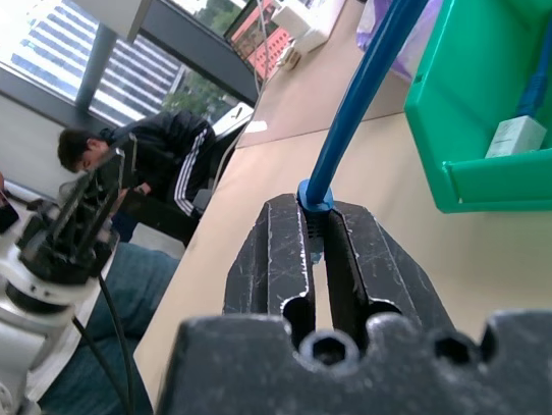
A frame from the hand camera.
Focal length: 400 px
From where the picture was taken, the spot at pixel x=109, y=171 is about 27 cm away.
